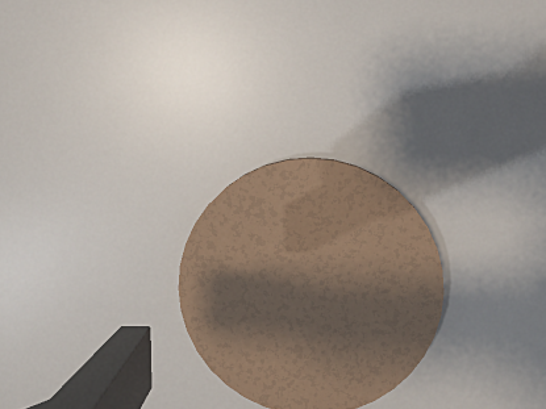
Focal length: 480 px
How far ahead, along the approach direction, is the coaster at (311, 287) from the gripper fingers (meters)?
0.044 m
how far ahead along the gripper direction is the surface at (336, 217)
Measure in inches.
1.7 in
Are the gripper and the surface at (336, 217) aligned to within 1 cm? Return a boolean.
false
